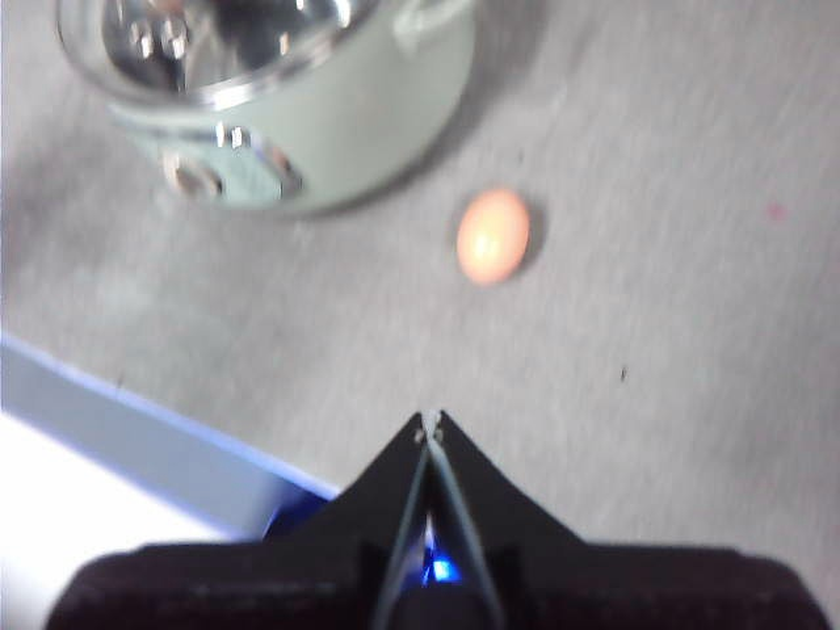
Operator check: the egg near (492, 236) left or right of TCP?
right
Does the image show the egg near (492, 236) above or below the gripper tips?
above
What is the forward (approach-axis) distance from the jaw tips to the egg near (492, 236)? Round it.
9 in
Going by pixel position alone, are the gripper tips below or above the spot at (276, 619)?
above
